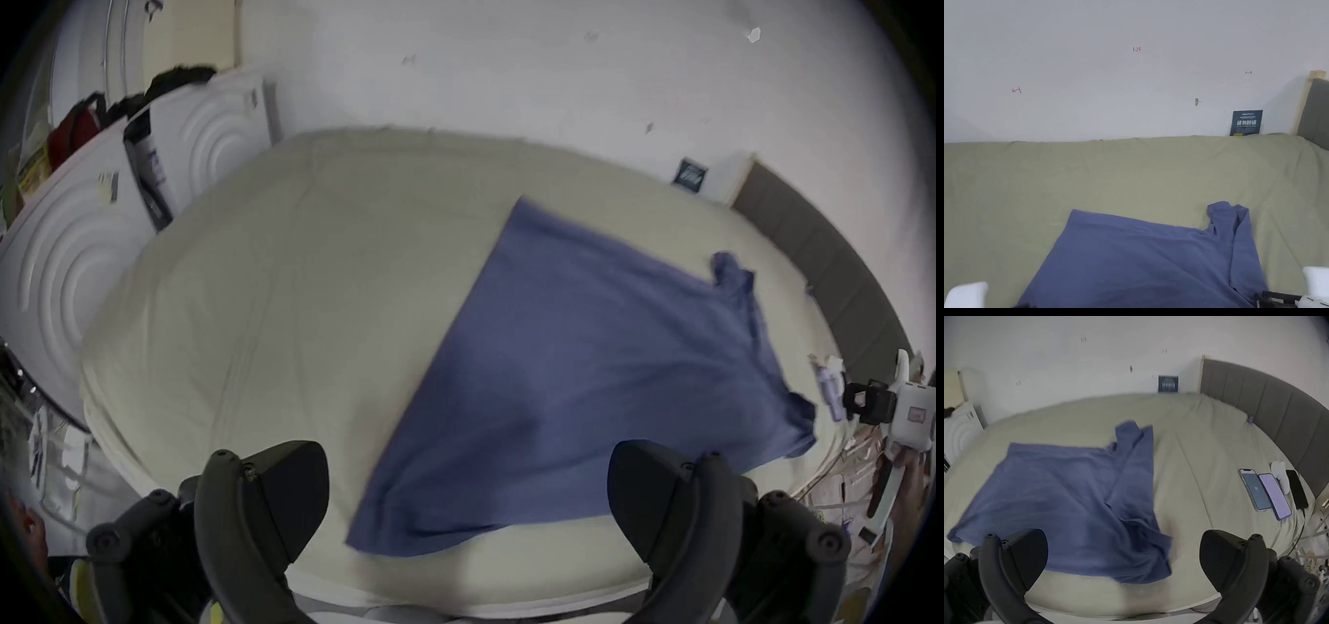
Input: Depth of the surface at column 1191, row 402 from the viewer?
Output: 82.8 centimeters
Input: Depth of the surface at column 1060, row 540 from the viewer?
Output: 22.8 centimeters
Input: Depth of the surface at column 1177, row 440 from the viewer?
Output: 49.1 centimeters
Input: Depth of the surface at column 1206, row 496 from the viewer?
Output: 31.8 centimeters
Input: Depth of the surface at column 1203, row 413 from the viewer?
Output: 68.0 centimeters
